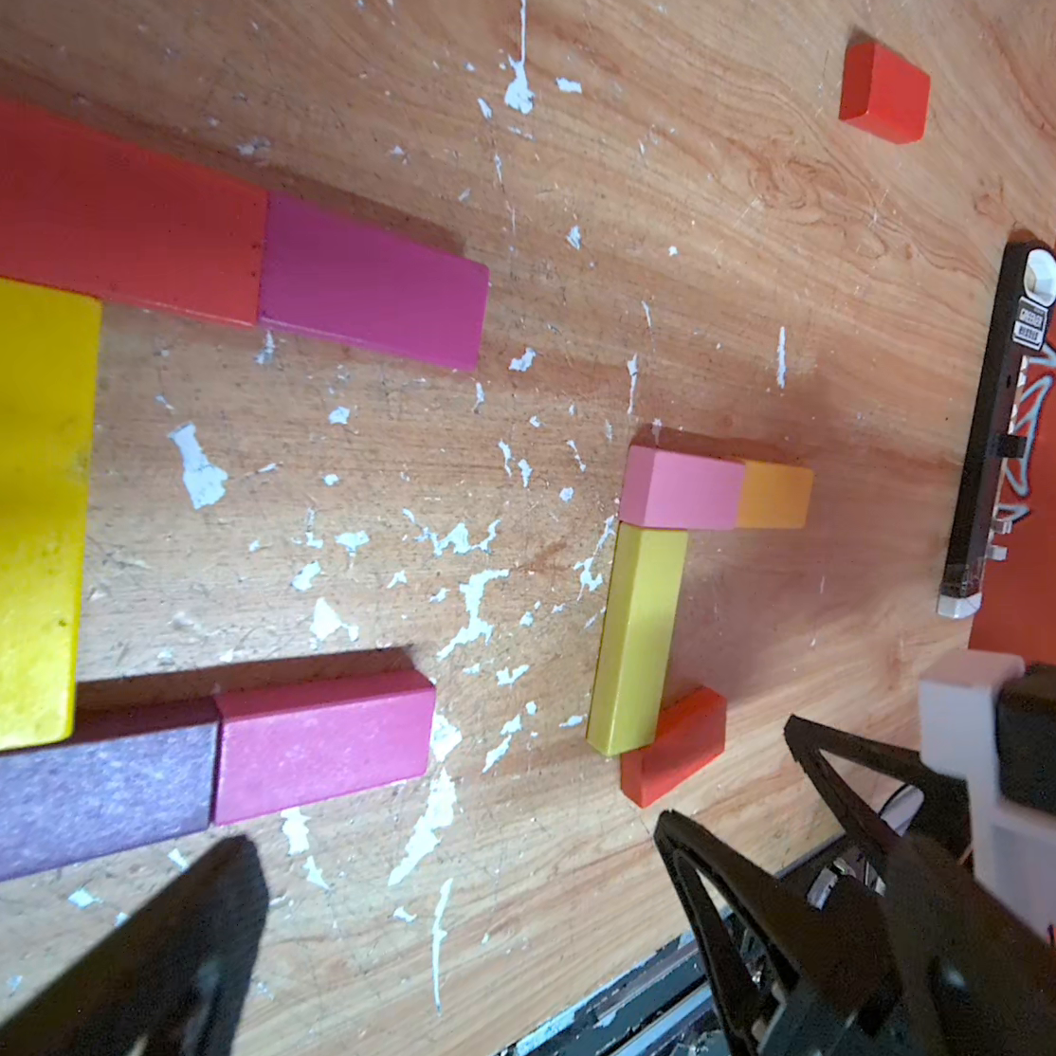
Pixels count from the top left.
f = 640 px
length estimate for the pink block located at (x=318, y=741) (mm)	58
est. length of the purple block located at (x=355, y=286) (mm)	58
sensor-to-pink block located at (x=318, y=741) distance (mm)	175
